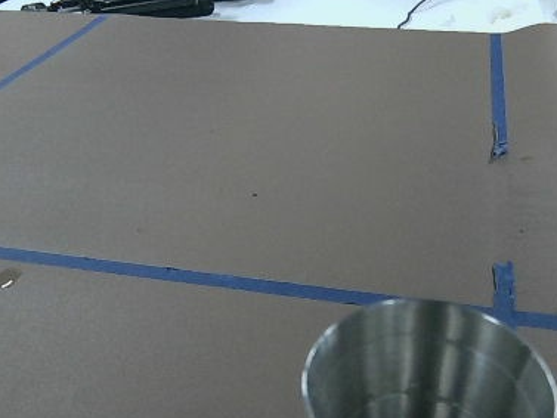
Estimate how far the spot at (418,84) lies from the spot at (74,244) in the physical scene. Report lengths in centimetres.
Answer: About 30 centimeters, straight-line.
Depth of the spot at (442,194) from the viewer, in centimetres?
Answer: 41 centimeters.
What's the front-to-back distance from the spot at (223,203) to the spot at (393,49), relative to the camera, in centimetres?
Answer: Looks like 20 centimeters.
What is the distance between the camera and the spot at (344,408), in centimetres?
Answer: Looks like 15 centimeters.
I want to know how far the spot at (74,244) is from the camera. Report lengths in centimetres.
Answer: Its depth is about 38 centimeters.
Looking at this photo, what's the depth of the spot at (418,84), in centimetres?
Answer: Maybe 54 centimeters.
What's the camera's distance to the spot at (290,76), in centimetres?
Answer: I'd say 57 centimeters.
